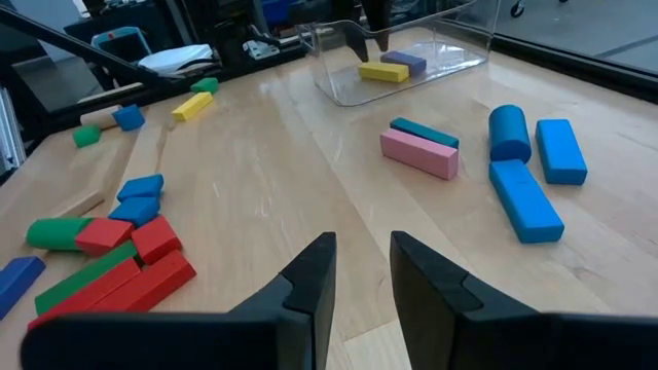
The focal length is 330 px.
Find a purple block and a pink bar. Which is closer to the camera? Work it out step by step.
Purple block: pixel (394, 57), depth ≈ 42.8 cm
Pink bar: pixel (422, 153), depth ≈ 29.1 cm
Depths: 29.1 < 42.8
Closer: pink bar
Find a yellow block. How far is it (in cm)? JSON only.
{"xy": [199, 101], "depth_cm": 53.2}
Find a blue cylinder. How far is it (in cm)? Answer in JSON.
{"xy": [508, 130], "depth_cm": 27.5}
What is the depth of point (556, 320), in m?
0.038
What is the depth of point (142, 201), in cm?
32.1
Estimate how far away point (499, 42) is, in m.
0.476
